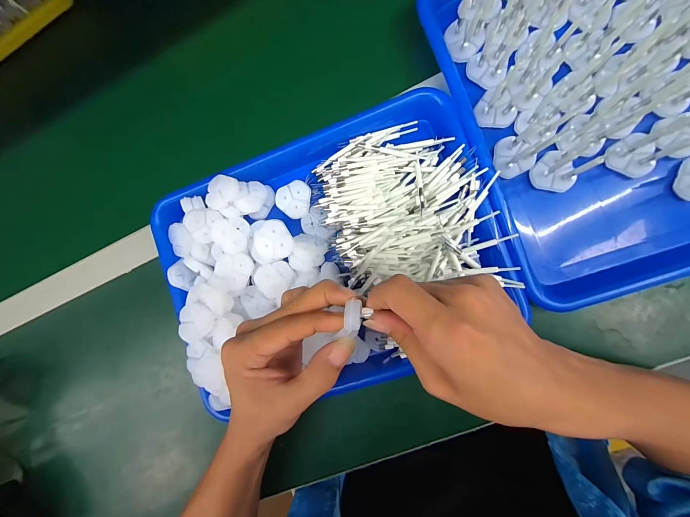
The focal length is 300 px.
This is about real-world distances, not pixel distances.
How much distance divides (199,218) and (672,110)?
0.437 meters

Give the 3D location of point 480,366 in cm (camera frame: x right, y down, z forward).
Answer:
(7.1, 5.6, 15.8)

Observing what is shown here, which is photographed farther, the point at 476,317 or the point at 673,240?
the point at 673,240

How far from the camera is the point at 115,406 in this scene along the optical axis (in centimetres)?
38.3

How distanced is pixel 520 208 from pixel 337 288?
19.9cm

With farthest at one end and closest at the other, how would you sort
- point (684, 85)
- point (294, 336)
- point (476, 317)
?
point (684, 85) > point (294, 336) > point (476, 317)

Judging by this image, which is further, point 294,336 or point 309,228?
point 309,228

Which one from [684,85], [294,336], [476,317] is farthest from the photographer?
[684,85]

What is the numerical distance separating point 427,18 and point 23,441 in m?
0.690

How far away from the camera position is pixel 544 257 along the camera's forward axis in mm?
286

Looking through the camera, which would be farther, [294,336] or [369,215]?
[369,215]

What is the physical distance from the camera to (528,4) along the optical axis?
27.4 centimetres

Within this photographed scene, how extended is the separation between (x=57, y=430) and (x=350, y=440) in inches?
15.35

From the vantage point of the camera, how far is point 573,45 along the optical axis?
0.893ft

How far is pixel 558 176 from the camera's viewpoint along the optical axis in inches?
10.77

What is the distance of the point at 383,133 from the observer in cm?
30.0

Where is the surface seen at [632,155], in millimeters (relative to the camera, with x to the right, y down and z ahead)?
(251, -90, 263)

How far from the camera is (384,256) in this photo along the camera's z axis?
0.273 m

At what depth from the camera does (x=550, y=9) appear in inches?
10.61

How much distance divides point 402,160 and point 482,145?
0.233 feet

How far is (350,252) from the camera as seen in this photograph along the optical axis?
28.1cm

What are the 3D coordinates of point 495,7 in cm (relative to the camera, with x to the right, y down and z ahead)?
(13.9, -23.3, 28.0)

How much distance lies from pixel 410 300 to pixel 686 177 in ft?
0.930
